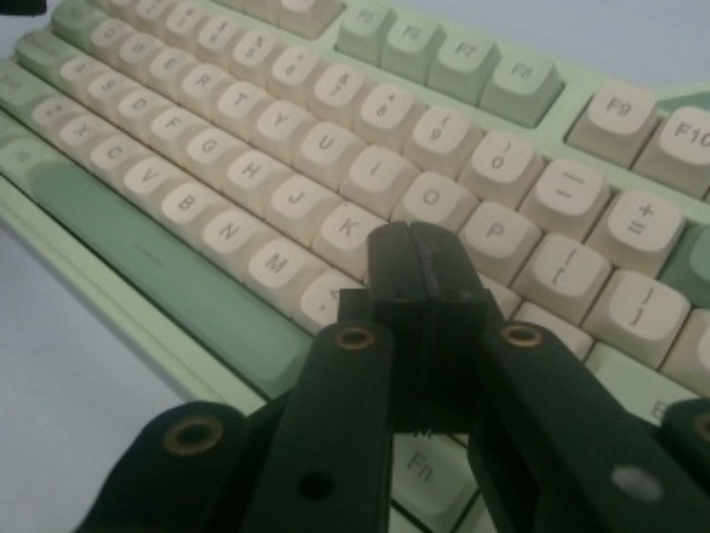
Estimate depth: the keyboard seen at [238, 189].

144 millimetres

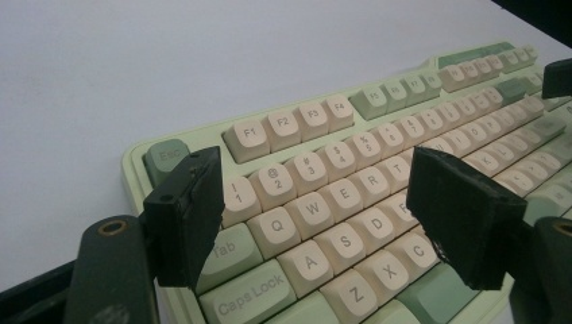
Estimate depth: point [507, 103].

224 millimetres

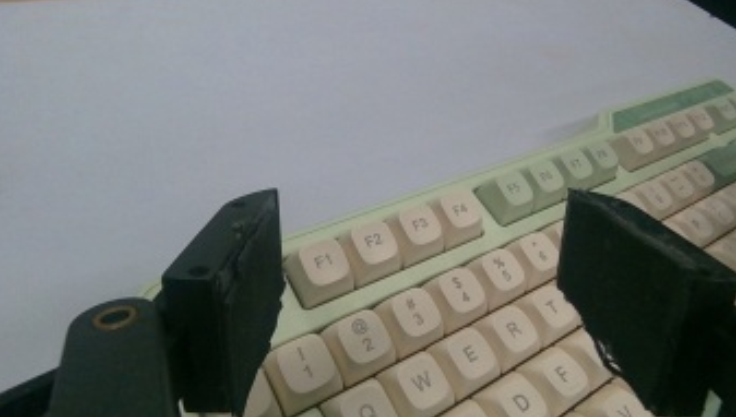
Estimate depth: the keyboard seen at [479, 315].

157 millimetres

